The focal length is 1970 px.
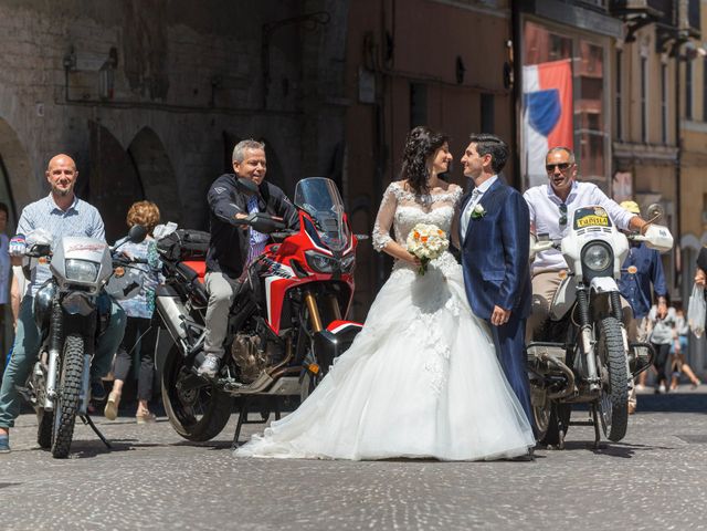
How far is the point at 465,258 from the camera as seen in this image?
1102 centimetres

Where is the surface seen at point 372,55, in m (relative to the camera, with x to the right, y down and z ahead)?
(0.29, -3.09, 29.14)

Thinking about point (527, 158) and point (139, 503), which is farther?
point (527, 158)

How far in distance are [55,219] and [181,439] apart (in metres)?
1.94

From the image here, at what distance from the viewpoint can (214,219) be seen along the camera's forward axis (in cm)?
1177

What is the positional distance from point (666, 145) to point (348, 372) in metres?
35.1

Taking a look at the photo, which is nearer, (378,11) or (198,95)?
(198,95)

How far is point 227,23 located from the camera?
77.9 ft

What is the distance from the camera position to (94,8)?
20531 mm

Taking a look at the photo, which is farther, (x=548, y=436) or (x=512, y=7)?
(x=512, y=7)

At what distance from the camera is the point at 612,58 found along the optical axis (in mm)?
42125

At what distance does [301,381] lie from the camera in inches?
444

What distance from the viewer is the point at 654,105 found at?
45.0 meters

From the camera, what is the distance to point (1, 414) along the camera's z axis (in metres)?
11.7

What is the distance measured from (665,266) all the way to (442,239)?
34.3m

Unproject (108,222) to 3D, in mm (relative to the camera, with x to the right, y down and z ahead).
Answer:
(-2557, -444, 20609)

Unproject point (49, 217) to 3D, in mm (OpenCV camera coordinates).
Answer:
(-1795, -283, 11633)

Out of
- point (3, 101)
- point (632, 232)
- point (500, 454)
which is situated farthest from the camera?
point (3, 101)

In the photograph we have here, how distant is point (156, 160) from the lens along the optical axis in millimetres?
22500

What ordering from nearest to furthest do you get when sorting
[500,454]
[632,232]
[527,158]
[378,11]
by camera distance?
[500,454], [632,232], [378,11], [527,158]

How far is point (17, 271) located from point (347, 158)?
1505 centimetres

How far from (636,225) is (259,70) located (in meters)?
13.2

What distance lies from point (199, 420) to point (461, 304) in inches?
79.3
